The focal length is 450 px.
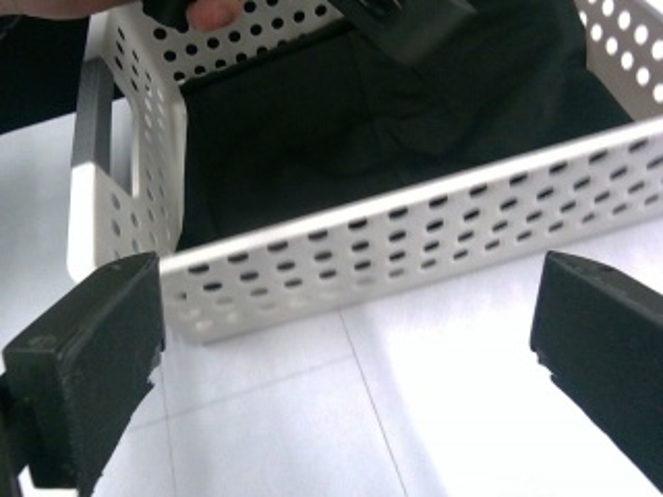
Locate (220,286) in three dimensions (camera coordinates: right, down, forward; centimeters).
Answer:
(-4.3, 1.5, 17.2)

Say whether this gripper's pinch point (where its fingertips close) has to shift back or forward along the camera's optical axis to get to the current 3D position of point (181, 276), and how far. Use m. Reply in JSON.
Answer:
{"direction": "forward", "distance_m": 0.046}

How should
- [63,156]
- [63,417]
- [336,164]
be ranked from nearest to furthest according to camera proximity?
[63,417]
[336,164]
[63,156]

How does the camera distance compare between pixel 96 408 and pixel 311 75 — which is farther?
pixel 311 75

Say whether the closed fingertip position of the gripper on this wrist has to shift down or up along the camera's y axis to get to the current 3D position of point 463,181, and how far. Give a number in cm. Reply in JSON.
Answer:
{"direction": "up", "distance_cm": 3.1}

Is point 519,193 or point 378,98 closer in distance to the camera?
point 519,193

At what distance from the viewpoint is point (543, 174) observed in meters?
0.164

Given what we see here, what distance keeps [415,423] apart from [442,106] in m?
0.173

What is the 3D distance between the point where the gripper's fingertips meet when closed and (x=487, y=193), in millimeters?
79

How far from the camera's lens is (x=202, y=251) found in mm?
148

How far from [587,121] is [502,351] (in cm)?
13.7

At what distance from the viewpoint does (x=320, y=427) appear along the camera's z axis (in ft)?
0.629

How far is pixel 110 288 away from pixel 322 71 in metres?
0.252

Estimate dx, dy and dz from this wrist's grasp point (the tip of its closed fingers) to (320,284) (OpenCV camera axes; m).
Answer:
(-0.007, 0.007, 0.079)

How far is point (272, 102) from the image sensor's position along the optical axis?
0.289 m

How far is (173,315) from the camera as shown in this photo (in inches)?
7.16

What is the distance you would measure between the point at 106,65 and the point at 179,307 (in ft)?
0.477

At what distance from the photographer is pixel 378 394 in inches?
7.74

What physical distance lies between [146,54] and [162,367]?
202mm

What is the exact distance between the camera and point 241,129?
281mm

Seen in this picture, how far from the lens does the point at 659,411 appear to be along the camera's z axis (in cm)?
6.9

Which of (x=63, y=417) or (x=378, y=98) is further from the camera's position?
(x=378, y=98)

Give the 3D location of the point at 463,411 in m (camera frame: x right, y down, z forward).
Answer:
(0.054, 0.067, 0.189)

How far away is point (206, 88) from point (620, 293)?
289 mm

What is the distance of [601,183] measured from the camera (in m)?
0.180

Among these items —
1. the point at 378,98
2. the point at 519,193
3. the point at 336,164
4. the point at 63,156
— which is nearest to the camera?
the point at 519,193

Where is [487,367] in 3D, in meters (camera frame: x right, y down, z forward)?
(0.067, 0.051, 0.197)
